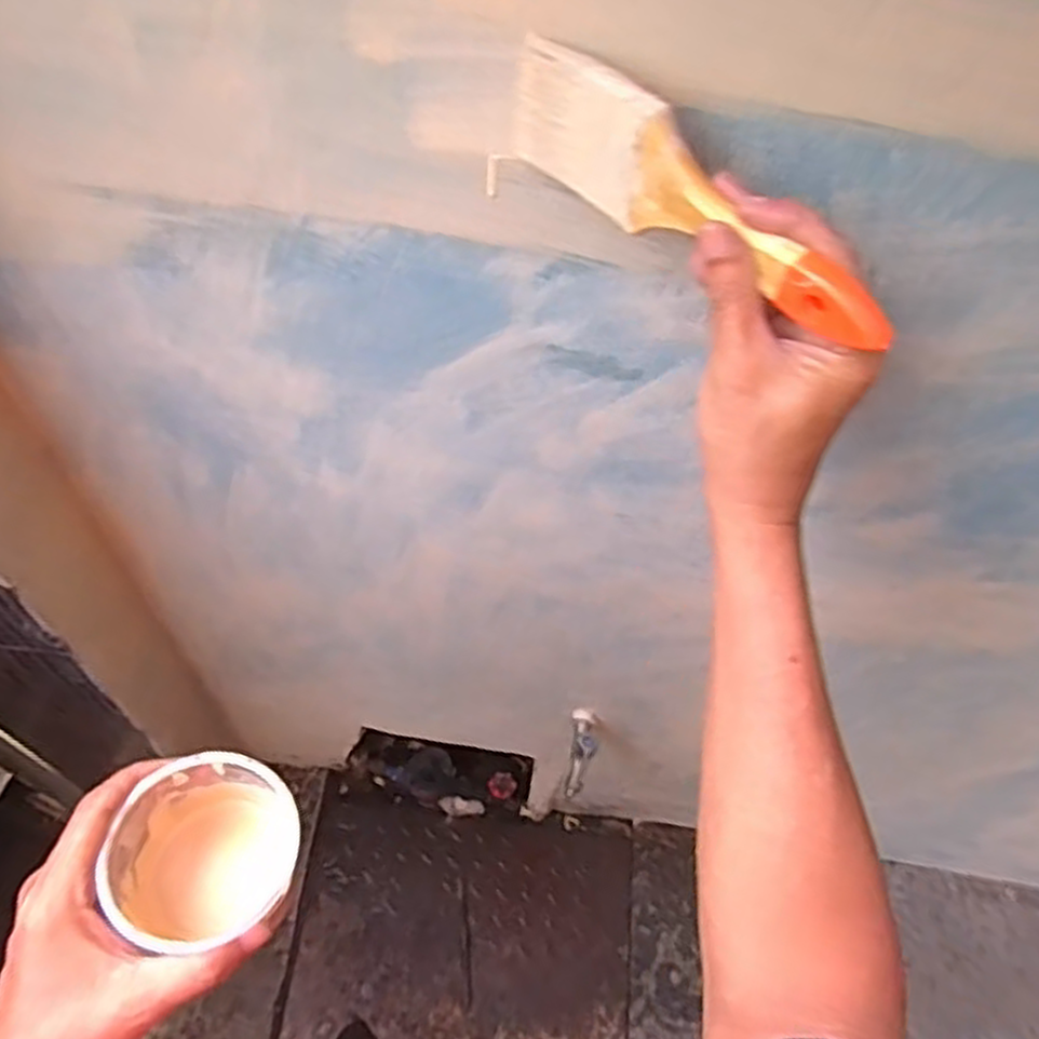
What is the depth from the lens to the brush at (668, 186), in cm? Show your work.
Edge pixels: (489, 155), (892, 328)
Actual span across the view ≈ 19.2 cm
Span in the image = sqrt((892 - 489)^2 + (328 - 155)^2) = 439 px
Focal length ≈ 840 px
Depth = focal length * actual span / span in the image = 840 * 19.2 / 439 = 36.7 cm
